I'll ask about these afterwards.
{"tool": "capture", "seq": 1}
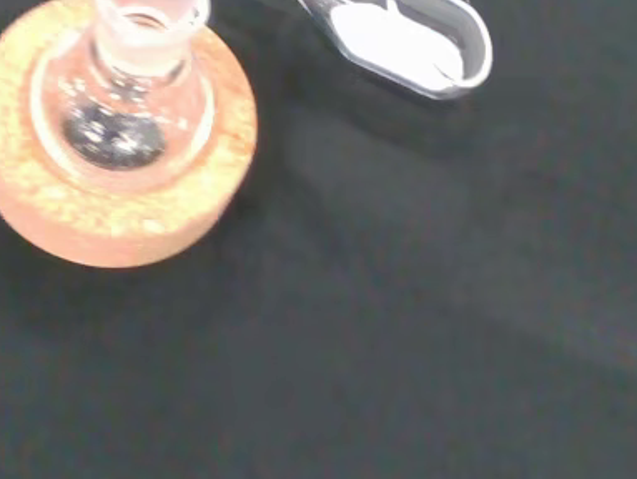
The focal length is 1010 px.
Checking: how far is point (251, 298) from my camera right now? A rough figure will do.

Around 314 mm.

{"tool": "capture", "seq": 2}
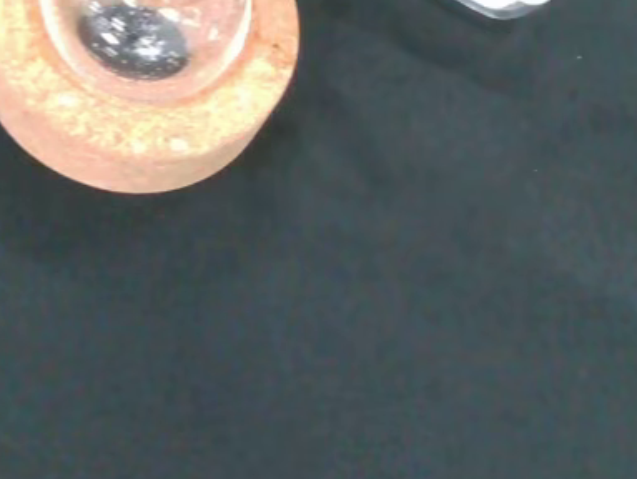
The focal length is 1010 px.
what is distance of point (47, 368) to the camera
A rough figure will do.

247 mm, roughly.

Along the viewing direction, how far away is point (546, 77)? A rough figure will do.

About 317 mm from the camera.

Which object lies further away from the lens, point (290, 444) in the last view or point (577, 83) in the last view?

The farther one is point (577, 83) in the last view.

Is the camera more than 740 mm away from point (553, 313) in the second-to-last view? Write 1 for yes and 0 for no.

0

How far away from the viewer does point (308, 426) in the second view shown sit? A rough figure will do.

263 mm, roughly.

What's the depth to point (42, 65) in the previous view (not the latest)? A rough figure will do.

Somewhere near 283 mm.

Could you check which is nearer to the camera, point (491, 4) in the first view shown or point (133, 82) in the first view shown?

Closer: point (133, 82) in the first view shown

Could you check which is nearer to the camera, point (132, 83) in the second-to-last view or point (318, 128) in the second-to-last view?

Point (132, 83) in the second-to-last view sits closer.

